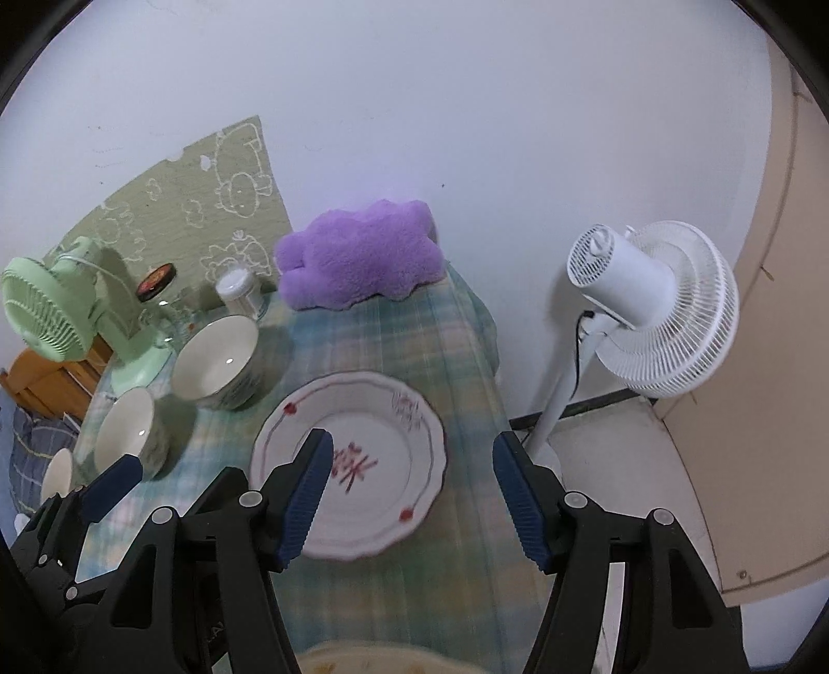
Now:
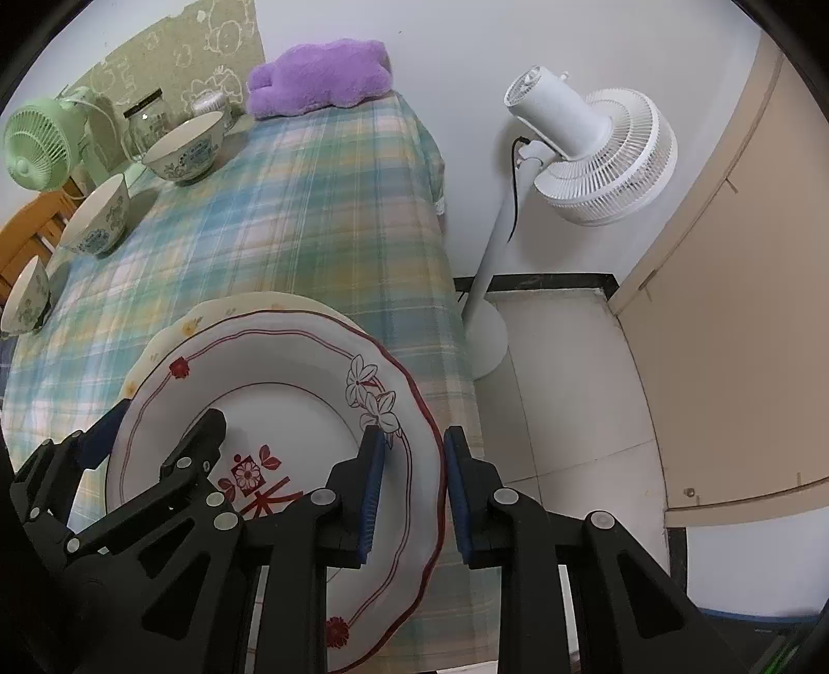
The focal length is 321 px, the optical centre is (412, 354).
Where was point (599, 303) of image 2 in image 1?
[645, 410]
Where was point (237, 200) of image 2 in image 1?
hidden
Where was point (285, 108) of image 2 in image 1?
[327, 301]
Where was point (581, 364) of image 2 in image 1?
[633, 480]
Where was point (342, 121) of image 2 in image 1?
[399, 329]
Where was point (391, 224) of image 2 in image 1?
[494, 524]
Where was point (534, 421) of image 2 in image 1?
hidden
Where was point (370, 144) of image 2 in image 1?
[445, 383]
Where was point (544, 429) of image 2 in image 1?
hidden
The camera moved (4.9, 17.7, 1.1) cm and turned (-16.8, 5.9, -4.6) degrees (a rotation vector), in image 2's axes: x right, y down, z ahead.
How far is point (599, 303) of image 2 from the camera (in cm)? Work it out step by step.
Same point in image 1: (645, 410)
Lens distortion: too large to triangulate
Estimated depth ~ 108.3 cm
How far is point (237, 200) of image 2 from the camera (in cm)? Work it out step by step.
Same point in image 1: hidden, so can't triangulate
Estimated depth ~ 27.4 cm
